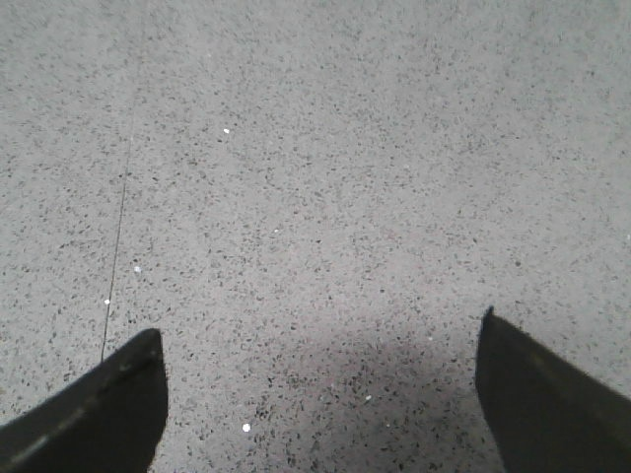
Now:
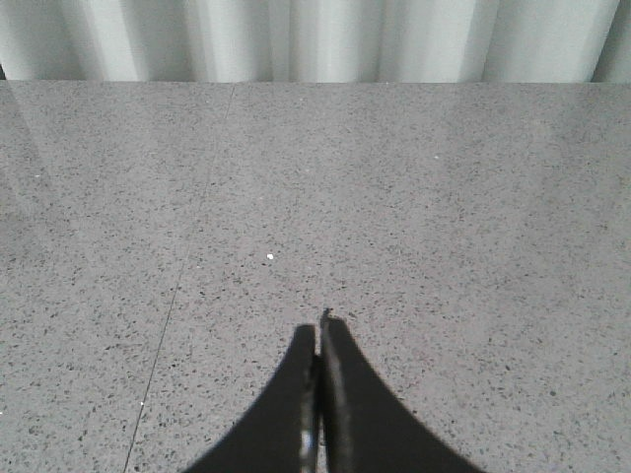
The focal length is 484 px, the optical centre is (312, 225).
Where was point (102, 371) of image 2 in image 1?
[60, 273]
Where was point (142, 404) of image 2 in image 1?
[108, 304]
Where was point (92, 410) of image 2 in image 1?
[57, 313]
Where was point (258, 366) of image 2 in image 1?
[224, 256]
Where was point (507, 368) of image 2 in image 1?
[474, 240]
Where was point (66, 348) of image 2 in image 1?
[16, 249]
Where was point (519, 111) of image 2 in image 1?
out of view
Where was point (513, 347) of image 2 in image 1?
[481, 218]
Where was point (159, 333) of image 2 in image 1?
[114, 227]
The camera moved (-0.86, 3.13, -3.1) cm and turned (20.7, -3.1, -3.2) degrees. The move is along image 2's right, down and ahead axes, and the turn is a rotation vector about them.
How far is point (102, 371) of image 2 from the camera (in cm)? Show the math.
Match in image 1: (60, 273)
Lens distortion: small
Without the rotation = (60, 273) rotated by (-20.7, 3.1, 3.2) degrees = (61, 445)
Shift in y = 445 − 371 = 74 px
Pixels from centre = 445 − 225 = 220 px
Depth = (focal length × move down − pixels from centre × move ahead) / shift = (484 × 3.13 − 220 × (-3.1)) / 74 = (1514.92 − (-682)) / 74 = 2196.92 / 74 = 29.7 cm
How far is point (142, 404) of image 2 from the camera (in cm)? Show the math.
Match in image 1: (108, 304)
Lens distortion: small
Without the rotation = (108, 304) rotated by (-20.7, 3.1, 3.2) degrees = (104, 487)
Shift in y = 487 − 404 = 83 px
Pixels from centre = 487 − 225 = 262 px
Depth = (focal length × move down − pixels from centre × move ahead) / shift = (484 × 3.13 − 262 × (-3.1)) / 83 = (1514.92 − (-812.2)) / 83 = 2327.12 / 83 = 28.0 cm
